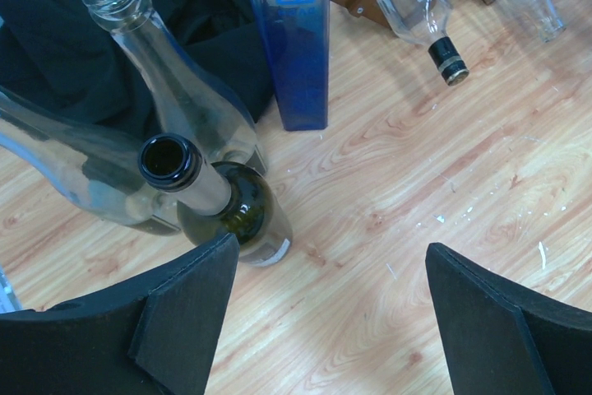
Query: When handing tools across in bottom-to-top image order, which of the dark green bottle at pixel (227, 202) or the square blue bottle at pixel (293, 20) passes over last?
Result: the square blue bottle
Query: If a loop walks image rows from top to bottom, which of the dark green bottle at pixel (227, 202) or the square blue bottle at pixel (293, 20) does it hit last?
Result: the dark green bottle
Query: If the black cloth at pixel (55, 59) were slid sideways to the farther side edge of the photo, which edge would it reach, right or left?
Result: right
